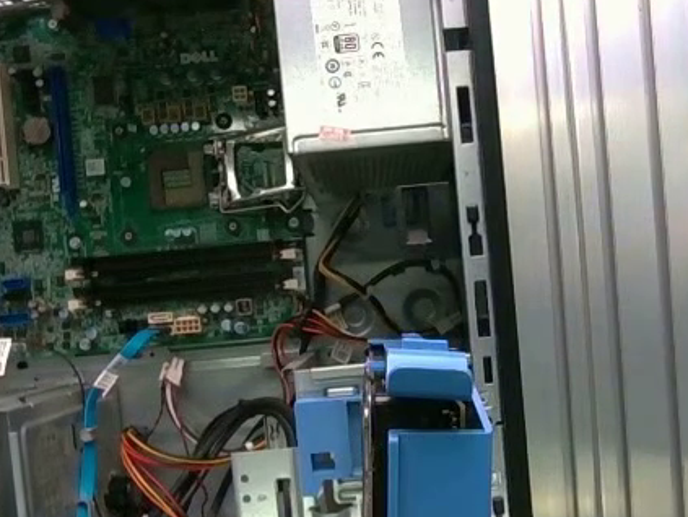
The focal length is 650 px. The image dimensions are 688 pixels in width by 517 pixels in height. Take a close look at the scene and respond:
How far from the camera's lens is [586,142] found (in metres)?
0.473

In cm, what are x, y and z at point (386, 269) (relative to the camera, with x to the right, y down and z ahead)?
(3.0, 0.8, 45.9)

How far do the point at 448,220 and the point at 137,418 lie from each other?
0.925 feet

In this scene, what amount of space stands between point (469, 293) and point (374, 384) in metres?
0.177

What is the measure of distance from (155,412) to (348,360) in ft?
0.506

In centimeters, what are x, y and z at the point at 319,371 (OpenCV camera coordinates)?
(-1.1, 5.4, 30.4)

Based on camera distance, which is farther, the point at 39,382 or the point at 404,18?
the point at 39,382

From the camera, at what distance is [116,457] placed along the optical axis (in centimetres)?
44.4

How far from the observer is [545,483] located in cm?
45.8

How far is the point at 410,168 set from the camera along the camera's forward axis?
1.223 feet

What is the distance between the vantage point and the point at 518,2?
1.587ft

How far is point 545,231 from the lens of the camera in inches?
18.51

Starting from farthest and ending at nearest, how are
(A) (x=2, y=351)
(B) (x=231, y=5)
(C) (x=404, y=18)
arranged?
1. (B) (x=231, y=5)
2. (A) (x=2, y=351)
3. (C) (x=404, y=18)

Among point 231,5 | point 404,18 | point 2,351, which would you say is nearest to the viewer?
point 404,18

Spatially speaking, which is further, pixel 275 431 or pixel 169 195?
pixel 169 195

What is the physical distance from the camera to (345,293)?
45.8 centimetres

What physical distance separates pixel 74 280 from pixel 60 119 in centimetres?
11.2

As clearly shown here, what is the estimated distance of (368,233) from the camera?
1.518 ft

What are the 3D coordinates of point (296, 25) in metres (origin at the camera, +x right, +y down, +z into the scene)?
(-0.022, -0.113, 0.324)

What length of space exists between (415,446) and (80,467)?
1.119ft

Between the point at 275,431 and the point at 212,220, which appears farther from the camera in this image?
the point at 212,220

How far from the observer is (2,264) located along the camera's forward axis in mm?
463

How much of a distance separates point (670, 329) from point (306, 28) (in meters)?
0.335
